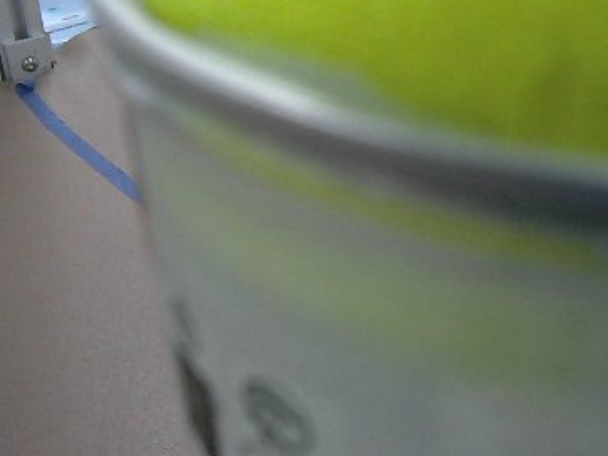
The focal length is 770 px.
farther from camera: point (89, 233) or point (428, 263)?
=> point (89, 233)
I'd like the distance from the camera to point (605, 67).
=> 9.8 cm
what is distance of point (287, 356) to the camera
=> 10.4 cm
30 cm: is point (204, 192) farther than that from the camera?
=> no
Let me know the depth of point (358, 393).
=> 9.7 cm
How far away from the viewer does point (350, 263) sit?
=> 9.7 cm
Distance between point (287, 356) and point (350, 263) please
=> 1.6 cm
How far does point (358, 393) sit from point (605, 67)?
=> 5.3 cm
